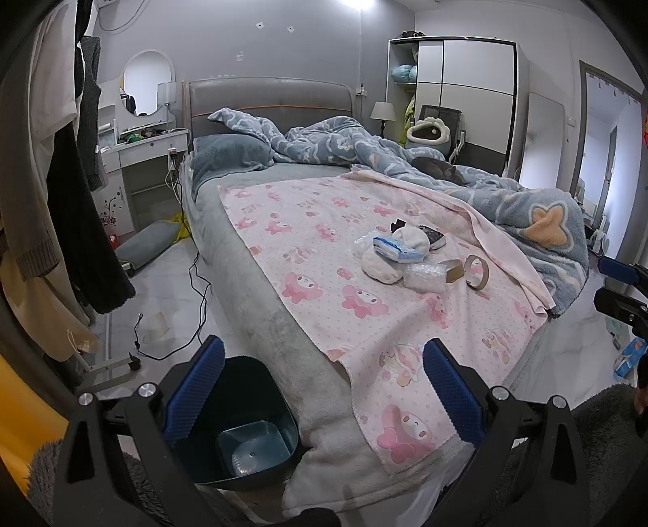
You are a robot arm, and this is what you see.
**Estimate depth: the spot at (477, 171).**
111.1cm

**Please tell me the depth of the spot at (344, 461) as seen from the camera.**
19.9cm

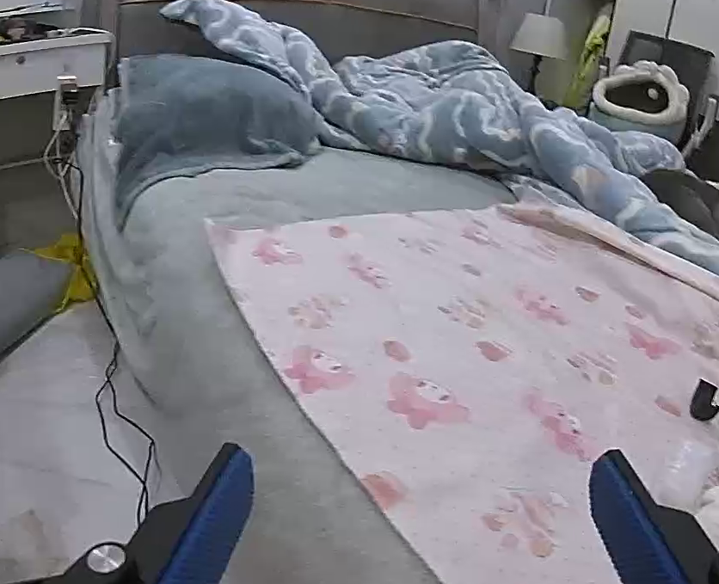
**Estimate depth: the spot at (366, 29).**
172.0cm

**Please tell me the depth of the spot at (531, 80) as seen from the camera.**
243.5cm

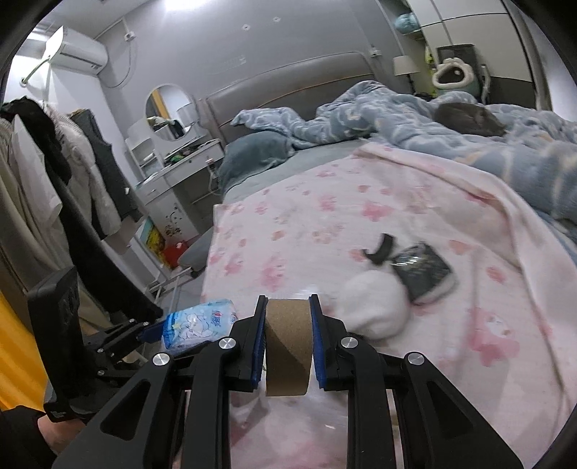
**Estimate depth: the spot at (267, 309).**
10.6cm

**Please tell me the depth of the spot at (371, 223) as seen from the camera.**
32.9cm

